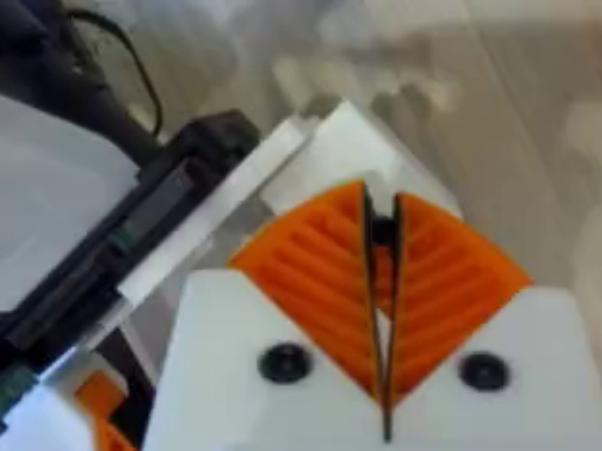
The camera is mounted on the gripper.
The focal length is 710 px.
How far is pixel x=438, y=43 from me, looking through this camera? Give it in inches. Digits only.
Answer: 14.2
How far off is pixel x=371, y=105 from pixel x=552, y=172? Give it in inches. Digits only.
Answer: 4.1
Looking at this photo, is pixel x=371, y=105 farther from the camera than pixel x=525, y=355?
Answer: Yes.
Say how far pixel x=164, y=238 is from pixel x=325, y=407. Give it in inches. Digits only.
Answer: 4.3
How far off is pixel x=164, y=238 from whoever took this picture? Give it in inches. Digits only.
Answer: 8.2
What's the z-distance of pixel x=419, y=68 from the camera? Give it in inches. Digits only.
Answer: 14.4
